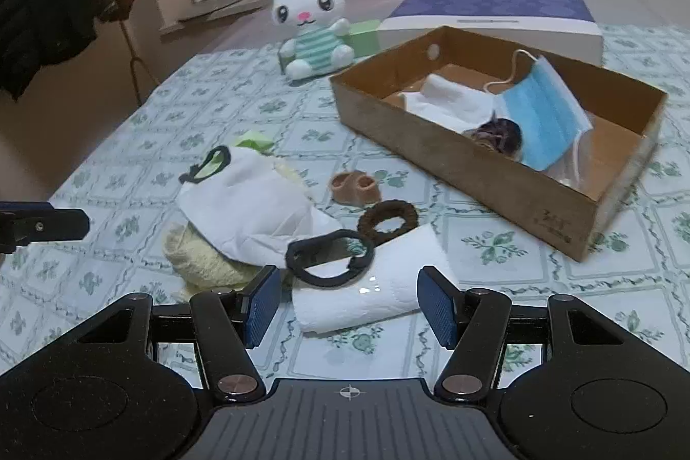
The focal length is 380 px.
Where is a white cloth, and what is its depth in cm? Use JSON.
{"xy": [382, 293], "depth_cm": 26.5}
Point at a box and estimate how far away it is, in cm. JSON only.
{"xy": [553, 20], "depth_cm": 49.0}
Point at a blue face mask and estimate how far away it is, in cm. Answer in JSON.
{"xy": [539, 103], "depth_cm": 38.2}
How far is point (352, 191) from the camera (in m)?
0.36
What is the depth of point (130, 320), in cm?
7.6
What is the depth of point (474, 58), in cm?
51.3
